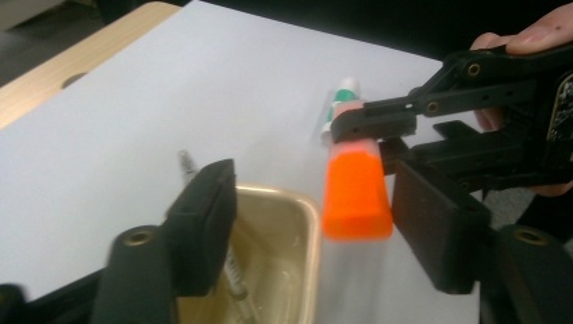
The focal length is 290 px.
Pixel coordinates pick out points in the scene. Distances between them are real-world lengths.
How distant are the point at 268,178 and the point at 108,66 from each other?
28.4 centimetres

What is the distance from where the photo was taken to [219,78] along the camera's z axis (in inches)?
15.45

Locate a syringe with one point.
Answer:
[233,269]

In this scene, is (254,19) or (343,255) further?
(254,19)

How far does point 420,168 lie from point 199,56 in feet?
1.316

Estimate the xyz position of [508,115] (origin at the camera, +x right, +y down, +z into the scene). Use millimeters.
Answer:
(120, -25, 157)

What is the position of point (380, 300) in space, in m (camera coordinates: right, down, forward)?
(0.074, 0.110, 0.231)

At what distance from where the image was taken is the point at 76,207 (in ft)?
0.879

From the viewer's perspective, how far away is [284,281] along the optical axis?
9.25 inches

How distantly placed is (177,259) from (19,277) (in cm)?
24.9

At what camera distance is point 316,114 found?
1.178 ft

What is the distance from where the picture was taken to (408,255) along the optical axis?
0.255m

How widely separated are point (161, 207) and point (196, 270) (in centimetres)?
22.0

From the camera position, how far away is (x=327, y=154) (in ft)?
1.055

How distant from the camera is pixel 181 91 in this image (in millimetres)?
373

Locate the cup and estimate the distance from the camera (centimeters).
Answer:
(270, 269), 23.9 centimeters

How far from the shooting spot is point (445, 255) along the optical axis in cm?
7.2

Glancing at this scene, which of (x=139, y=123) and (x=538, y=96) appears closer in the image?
(x=538, y=96)

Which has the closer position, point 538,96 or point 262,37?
point 538,96
